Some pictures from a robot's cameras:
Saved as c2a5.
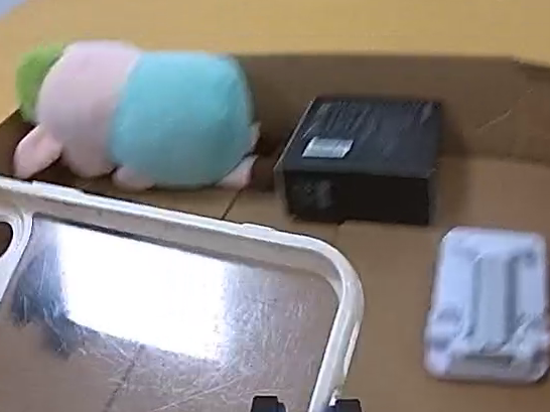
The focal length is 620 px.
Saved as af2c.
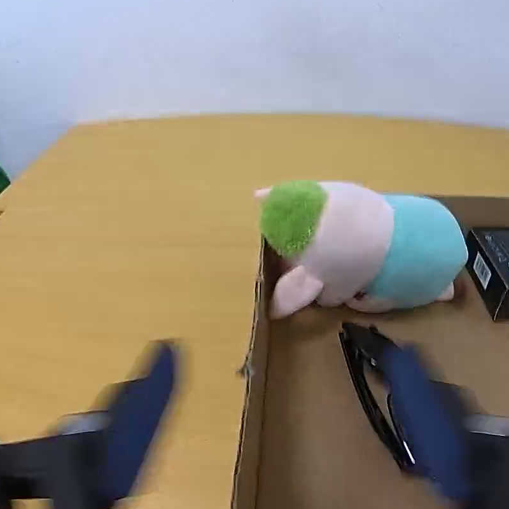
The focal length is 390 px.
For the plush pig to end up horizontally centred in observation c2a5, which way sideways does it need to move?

Right.

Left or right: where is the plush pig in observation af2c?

Right.

